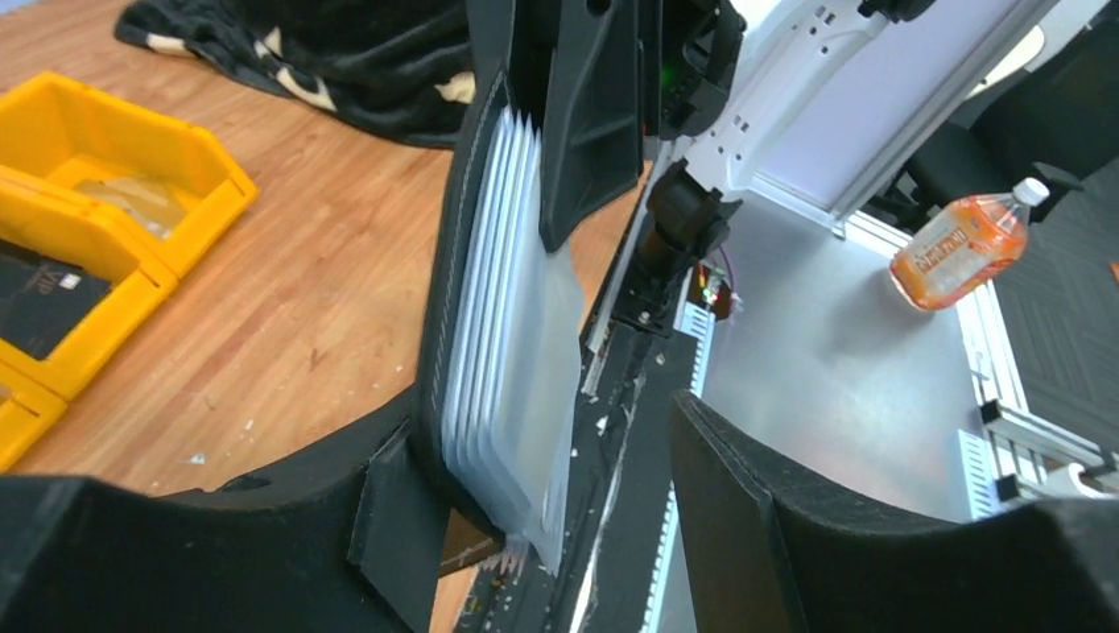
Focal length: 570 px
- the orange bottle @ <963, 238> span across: 10.9 centimeters
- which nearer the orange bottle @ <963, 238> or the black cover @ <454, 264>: the black cover
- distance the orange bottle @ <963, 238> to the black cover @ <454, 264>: 81.8 centimeters
